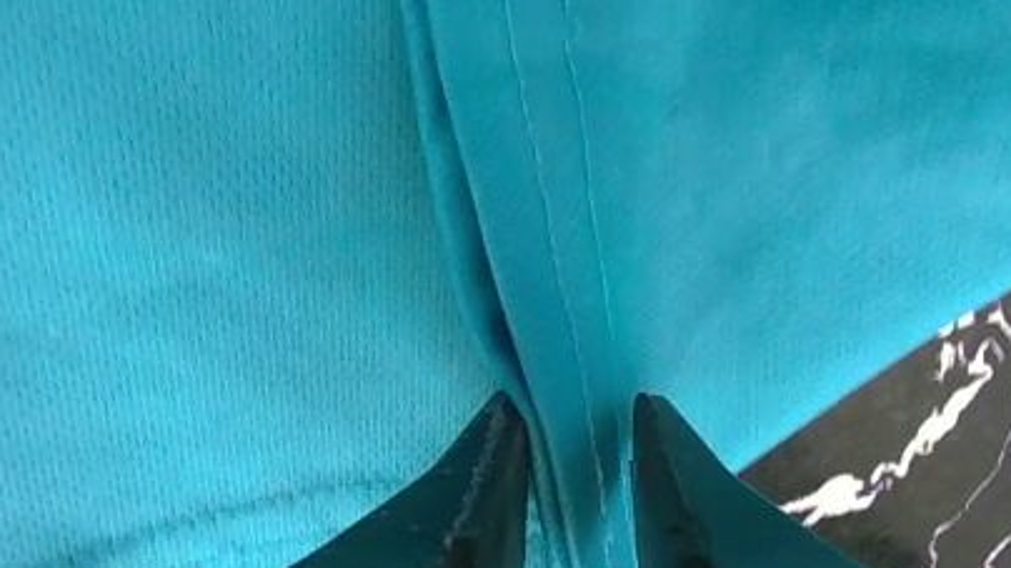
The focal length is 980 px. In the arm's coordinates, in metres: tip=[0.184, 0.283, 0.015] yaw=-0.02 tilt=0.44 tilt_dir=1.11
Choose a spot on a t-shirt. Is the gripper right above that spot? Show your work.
T-shirt: pixel (103, 56)
Where the gripper would land: (576, 418)
Gap right in the image ≈ -0.054 m
Gap up in the image ≈ 0.059 m
Image right, in the arm's axes = (cos(yaw), sin(yaw)) = (cos(-0.02), sin(-0.02)) = (1.000, -0.020)
Image up, in the arm's axes = (-sin(yaw), cos(yaw)) = (0.020, 1.000)
Move = gap right · image right + gap up · image up = -0.054 · (1.000, -0.020) + 0.059 · (0.020, 1.000) = (-0.053, 0.060) m
New position = tip + move = (0.184, 0.283) + (-0.053, 0.060) = (0.131, 0.343) m
Length of the move = √((-0.053)² + 0.060²) = 0.080 m
Lined up (within 0.02 m)? 0.080 ≥ 0.02, so no
